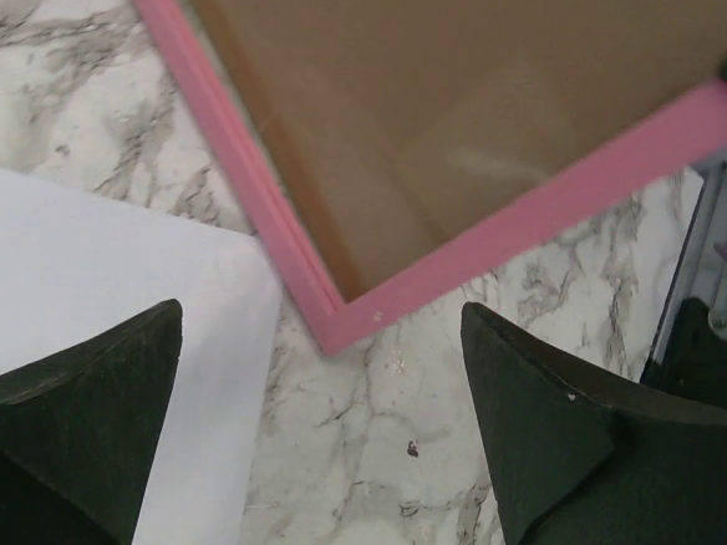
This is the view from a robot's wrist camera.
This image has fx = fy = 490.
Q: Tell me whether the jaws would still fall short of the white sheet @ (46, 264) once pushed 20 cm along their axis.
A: nope
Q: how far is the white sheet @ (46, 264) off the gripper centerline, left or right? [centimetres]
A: 15.2 cm to the left
